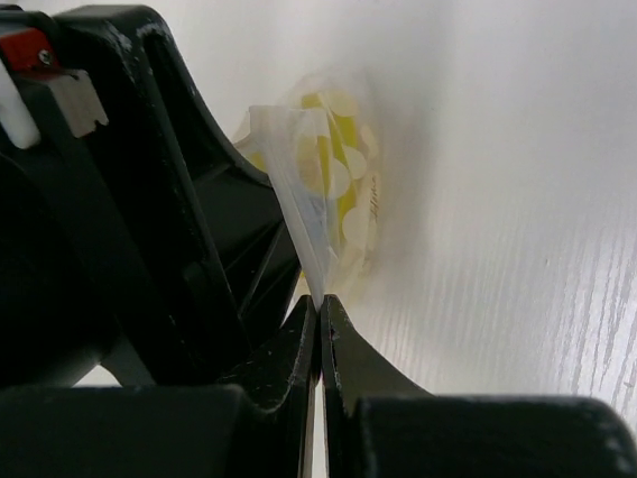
**Question:** Quick one: how much further out is the surface at <275, 79> than the surface at <599, 348>?
**Answer:** 0.067 m, approximately.

**Question:** Need the farther of the surface at <467, 115> and the surface at <75, 248> from the camera.
**Answer:** That's the surface at <467, 115>.

**Question:** How far is the surface at <184, 209> from me, looking through this camera?
**Answer:** Somewhere near 0.098 m.

**Question:** The surface at <267, 378> — depth?
**Answer:** 0.082 m or so.

**Question:** Let me know the depth of the surface at <391, 406>.
**Answer:** Estimated at 0.033 m.

**Question:** How much is the distance from the surface at <467, 115> to the surface at <599, 348>?
**Answer:** Best guess: 0.132 m.

